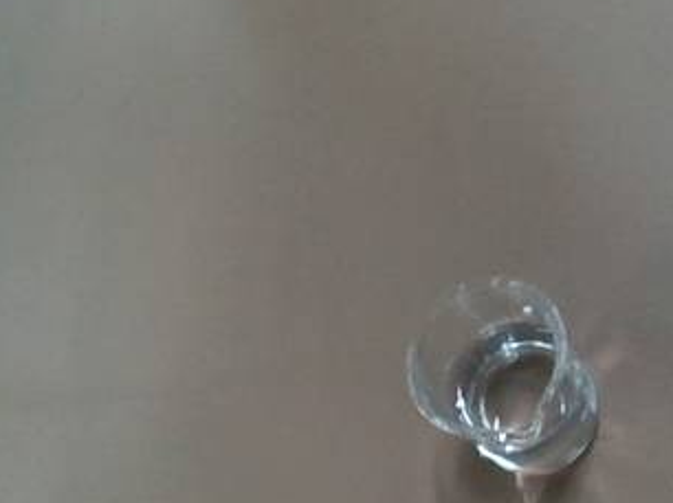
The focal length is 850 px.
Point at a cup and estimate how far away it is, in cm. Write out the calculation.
Pixel: (495, 376)
Edge pixels: (468, 442), (556, 307)
Size in the image = sqrt((556 - 468)**2 + (442 - 307)**2) = 161 px
Actual size ~ 5.6 cm
Distance from the camera = focal length * actual size / size in the image = 850 * 5.6 / 161 = 29.6 cm
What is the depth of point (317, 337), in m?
0.34
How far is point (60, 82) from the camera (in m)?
0.46
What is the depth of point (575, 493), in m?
0.28
